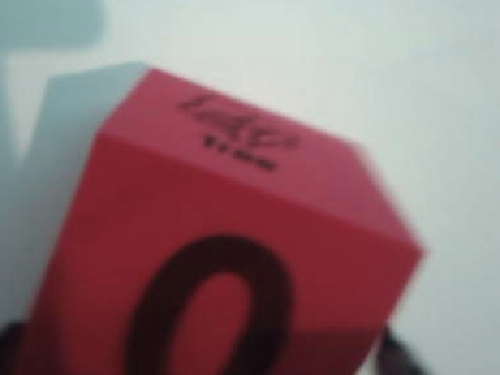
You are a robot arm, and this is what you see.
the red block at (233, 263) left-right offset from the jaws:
right 0.6 centimetres
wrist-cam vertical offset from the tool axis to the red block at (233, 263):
up 2.0 centimetres
